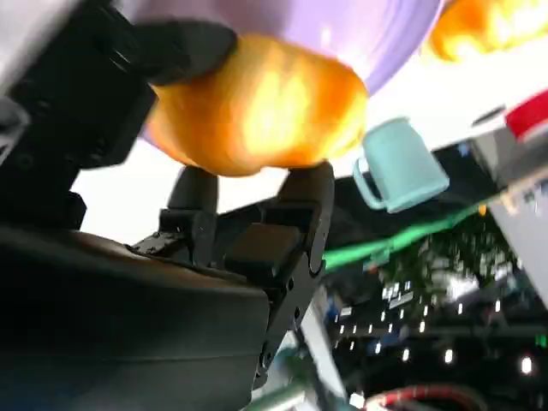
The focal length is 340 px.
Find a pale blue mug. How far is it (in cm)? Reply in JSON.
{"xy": [398, 167], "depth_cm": 39.3}
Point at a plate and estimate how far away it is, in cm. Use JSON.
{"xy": [360, 26], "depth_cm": 21.9}
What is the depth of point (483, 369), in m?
4.246
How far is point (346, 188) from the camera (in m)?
0.901
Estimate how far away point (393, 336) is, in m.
4.680
